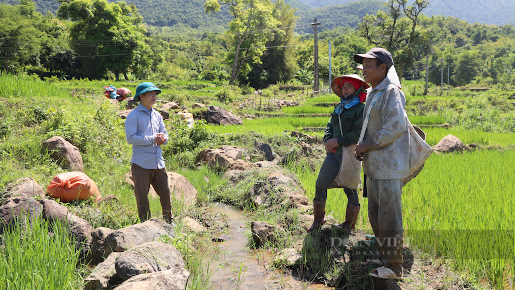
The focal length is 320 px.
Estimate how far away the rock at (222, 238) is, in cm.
425.8
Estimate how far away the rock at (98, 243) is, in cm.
332.0
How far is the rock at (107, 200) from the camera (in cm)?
466.0
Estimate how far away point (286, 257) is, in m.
3.404
